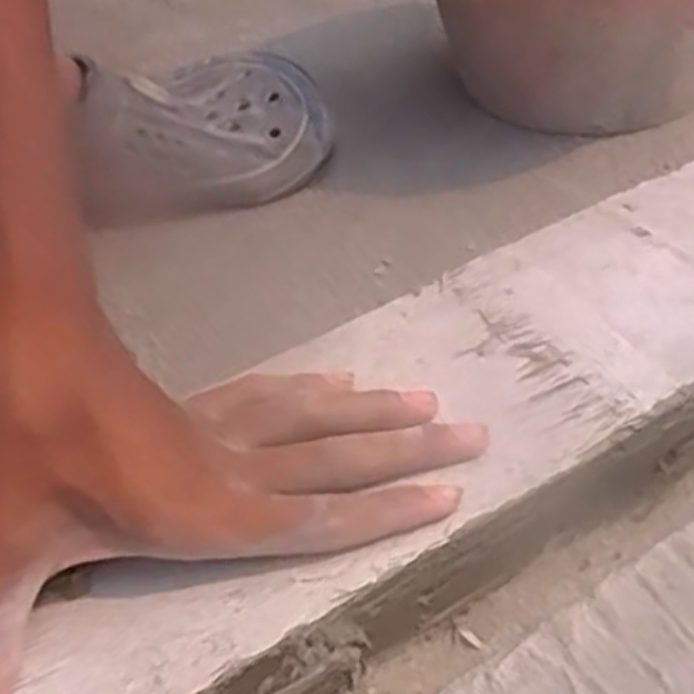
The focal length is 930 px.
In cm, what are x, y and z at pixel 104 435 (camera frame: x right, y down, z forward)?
(-7.3, 2.7, 29.8)

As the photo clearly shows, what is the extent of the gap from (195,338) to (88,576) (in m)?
0.130

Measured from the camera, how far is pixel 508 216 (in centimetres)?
46.9

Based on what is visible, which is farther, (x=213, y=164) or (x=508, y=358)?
(x=213, y=164)

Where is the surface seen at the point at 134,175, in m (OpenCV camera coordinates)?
(-0.104, -0.086, 0.475)

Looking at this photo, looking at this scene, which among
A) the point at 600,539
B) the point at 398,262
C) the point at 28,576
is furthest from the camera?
the point at 398,262

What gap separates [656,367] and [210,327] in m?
0.199

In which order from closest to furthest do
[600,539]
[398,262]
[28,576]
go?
1. [28,576]
2. [600,539]
3. [398,262]

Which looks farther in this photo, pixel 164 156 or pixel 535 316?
pixel 164 156

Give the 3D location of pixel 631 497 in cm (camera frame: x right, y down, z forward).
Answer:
(11.5, 6.1, 36.5)

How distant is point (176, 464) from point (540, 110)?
0.998ft

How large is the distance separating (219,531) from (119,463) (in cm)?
3.8

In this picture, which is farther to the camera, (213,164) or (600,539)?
(213,164)

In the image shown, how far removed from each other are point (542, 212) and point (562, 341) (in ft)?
0.373

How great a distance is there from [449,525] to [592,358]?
0.098 m

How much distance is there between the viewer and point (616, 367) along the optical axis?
14.26 inches

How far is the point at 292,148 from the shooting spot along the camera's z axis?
48.9 cm

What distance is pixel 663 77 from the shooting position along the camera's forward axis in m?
0.482

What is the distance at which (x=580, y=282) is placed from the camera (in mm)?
403

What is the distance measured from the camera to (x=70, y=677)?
30.2 cm

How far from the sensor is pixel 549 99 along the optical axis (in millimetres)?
491

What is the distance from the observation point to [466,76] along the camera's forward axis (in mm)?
550

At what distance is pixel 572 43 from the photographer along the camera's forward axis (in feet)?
1.513
